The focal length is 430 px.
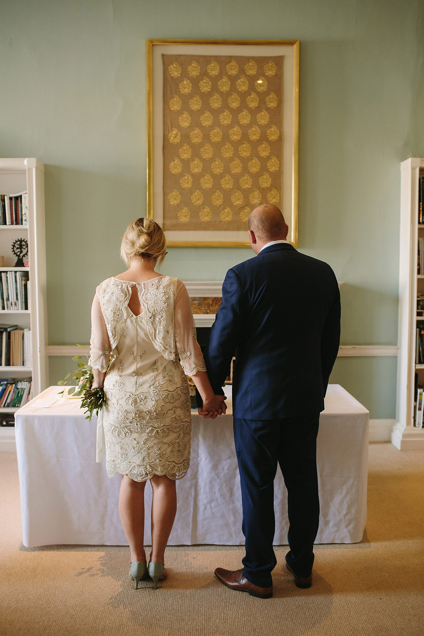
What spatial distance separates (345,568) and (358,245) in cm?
267

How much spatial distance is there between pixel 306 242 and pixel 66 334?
2325 millimetres

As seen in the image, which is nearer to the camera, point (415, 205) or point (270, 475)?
point (270, 475)

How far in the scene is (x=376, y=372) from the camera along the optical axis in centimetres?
400

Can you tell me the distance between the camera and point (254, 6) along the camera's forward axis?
371 centimetres

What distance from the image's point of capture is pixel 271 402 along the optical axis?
5.87 feet

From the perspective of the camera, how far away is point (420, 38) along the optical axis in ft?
12.4

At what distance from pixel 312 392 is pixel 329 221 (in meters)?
2.44

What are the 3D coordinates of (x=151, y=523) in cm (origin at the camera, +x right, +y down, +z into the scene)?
(-29, 99, 208)

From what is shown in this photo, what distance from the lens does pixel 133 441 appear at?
192cm

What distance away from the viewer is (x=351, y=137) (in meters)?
3.84

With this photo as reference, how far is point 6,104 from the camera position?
3.76 m

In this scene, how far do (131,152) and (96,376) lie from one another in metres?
2.48

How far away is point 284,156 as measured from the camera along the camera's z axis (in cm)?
382

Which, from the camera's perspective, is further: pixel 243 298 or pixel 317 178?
pixel 317 178

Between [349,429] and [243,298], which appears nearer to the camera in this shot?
[243,298]

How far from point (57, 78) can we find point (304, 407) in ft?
11.7

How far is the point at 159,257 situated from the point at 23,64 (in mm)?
2897

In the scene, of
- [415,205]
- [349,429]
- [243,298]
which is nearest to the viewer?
[243,298]

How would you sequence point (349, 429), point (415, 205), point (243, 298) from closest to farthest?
point (243, 298) < point (349, 429) < point (415, 205)

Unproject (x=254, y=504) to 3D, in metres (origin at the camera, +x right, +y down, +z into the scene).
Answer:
(0.19, 0.80, 1.87)

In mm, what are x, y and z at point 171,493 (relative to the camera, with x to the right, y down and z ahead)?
(-188, 807, 1993)

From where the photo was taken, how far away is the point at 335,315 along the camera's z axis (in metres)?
2.00
